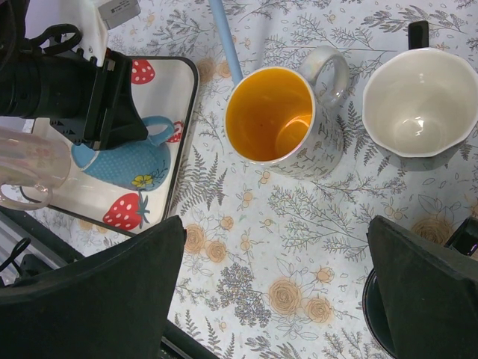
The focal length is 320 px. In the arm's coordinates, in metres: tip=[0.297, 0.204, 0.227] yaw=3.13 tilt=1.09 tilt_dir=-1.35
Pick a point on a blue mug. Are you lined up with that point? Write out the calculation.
Blue mug: pixel (132, 166)
Spot straight below the gripper: (360, 230)
Gap right in the picture ≈ -0.267 m
Gap up in the picture ≈ 0.082 m
Picture right, in the arm's axes = (cos(yaw), sin(yaw)) = (cos(3.13), sin(3.13)) = (-1.000, 0.012)
Picture up, in the arm's axes = (-sin(yaw), cos(yaw)) = (-0.012, -1.000)
Move = gap right × picture right + gap up × picture up = -0.267 × (-1.000, 0.012) + 0.082 × (-0.012, -1.000) = (0.266, -0.085) m
Goal = tip + move = (0.297, 0.204) + (0.266, -0.085) = (0.563, 0.119) m
Length of the move = √(0.266² + (-0.085)²) = 0.279 m
Lined up (within 0.02 m)? 0.279 ≥ 0.02, so no
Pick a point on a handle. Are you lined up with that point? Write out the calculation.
Handle: pixel (326, 54)
Spot straight below the gripper: (360, 230)
Gap right in the picture ≈ -0.004 m
Gap up in the picture ≈ 0.149 m
Picture right, in the arm's axes = (cos(yaw), sin(yaw)) = (cos(3.13), sin(3.13)) = (-1.000, 0.012)
Picture up, in the arm's axes = (-sin(yaw), cos(yaw)) = (-0.012, -1.000)
Move = gap right × picture right + gap up × picture up = -0.004 × (-1.000, 0.012) + 0.149 × (-0.012, -1.000) = (0.002, -0.149) m
Goal = tip + move = (0.297, 0.204) + (0.002, -0.149) = (0.299, 0.055) m
Length of the move = √(0.002² + (-0.149)²) = 0.149 m
Lined up (within 0.02 m)? 0.149 ≥ 0.02, so no
